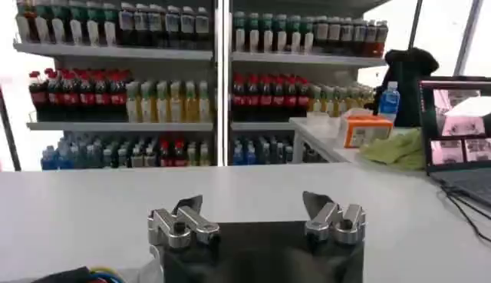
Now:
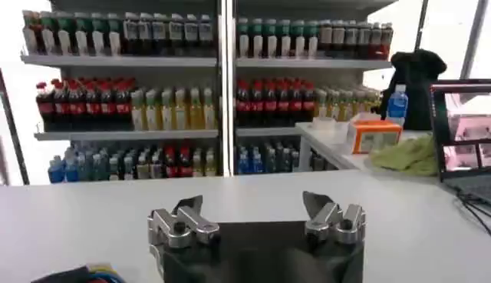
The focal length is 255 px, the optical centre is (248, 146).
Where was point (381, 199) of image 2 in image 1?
[370, 190]
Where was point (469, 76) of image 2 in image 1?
[460, 76]
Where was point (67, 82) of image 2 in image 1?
[60, 72]
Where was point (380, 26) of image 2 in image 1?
[376, 24]
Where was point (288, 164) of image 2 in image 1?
[282, 159]
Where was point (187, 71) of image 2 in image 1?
[183, 63]
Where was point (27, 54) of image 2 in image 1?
[20, 42]
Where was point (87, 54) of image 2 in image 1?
[82, 44]
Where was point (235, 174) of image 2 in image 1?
[230, 167]
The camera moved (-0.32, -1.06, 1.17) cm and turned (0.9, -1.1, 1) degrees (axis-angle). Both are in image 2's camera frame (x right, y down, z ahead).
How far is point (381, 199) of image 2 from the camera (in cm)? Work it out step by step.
Same point in image 1: (370, 190)
Lens distortion: small
With the camera's turn undone = (370, 190) rotated by (-0.9, 1.1, -1) degrees = (377, 192)
Shift in y = 192 − 199 = -7 px, too small to triangulate
Estimated depth ≈ 52.6 cm
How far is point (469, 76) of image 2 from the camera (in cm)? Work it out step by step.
Same point in image 1: (460, 76)
Lens distortion: small
With the camera's turn undone = (460, 76) rotated by (-0.9, 1.1, -1) degrees = (466, 75)
Shift in x = 466 − 469 = -3 px, too small to triangulate
Estimated depth ≈ 211.6 cm
